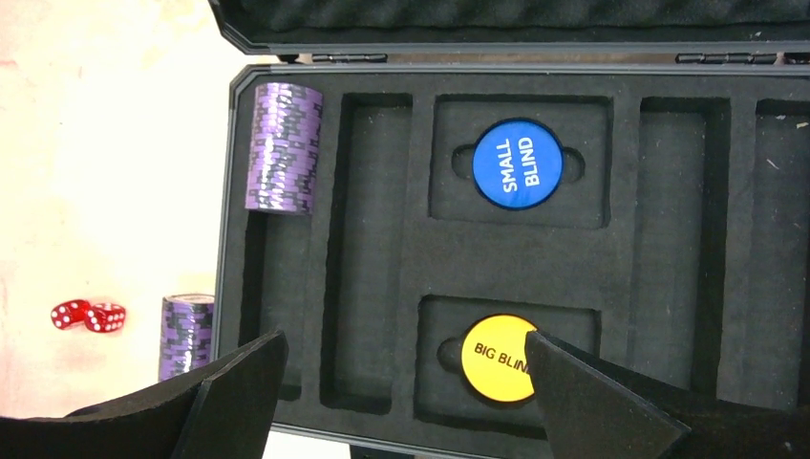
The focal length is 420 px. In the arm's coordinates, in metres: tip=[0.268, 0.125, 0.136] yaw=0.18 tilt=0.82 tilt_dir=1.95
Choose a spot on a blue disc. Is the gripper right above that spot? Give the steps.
Blue disc: pixel (519, 152)
Spot straight below the gripper: (437, 309)
Offset right in the picture ≈ 0.046 m
Offset up in the picture ≈ 0.086 m
Picture right, in the arm's axes = (cos(yaw), sin(yaw)) = (cos(0.18), sin(0.18)) = (0.984, 0.179)
Picture up, in the arm's axes = (-sin(yaw), cos(yaw)) = (-0.179, 0.984)
Move = offset right × picture right + offset up × picture up = 0.046 × (0.984, 0.179) + 0.086 × (-0.179, 0.984) = (0.030, 0.093) m
Target = tip + move = (0.268, 0.125) + (0.030, 0.093) = (0.298, 0.218) m
Distance to move = √(0.030² + 0.093²) = 0.098 m
Lined up (within 0.02 m)? 0.098 ≥ 0.02, so no
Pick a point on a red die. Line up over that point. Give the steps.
Red die: pixel (105, 316)
Spot straight below the gripper: (437, 309)
Offset right in the picture ≈ -0.245 m
Offset up in the picture ≈ -0.012 m
Picture right, in the arm's axes = (cos(yaw), sin(yaw)) = (cos(0.18), sin(0.18)) = (0.984, 0.179)
Picture up, in the arm's axes = (-sin(yaw), cos(yaw)) = (-0.179, 0.984)
Move = offset right × picture right + offset up × picture up = -0.245 × (0.984, 0.179) + (-0.012) × (-0.179, 0.984) = (-0.239, -0.056) m
Target = tip + move = (0.268, 0.125) + (-0.239, -0.056) = (0.029, 0.069) m
Distance to move = √((-0.239)² + (-0.056)²) = 0.245 m
Lined up before the move (within 0.02 m)? 0.245 ≥ 0.02, so no
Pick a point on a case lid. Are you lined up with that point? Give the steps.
Case lid: pixel (268, 26)
Spot straight below the gripper: (437, 309)
Offset right in the picture ≈ -0.094 m
Offset up in the picture ≈ 0.163 m
Picture right, in the arm's axes = (cos(yaw), sin(yaw)) = (cos(0.18), sin(0.18)) = (0.984, 0.179)
Picture up, in the arm's axes = (-sin(yaw), cos(yaw)) = (-0.179, 0.984)
Move = offset right × picture right + offset up × picture up = -0.094 × (0.984, 0.179) + 0.163 × (-0.179, 0.984) = (-0.122, 0.144) m
Target = tip + move = (0.268, 0.125) + (-0.122, 0.144) = (0.146, 0.269) m
Distance to move = √((-0.122)² + 0.144²) = 0.189 m
Lined up (within 0.02 m)? 0.189 ≥ 0.02, so no
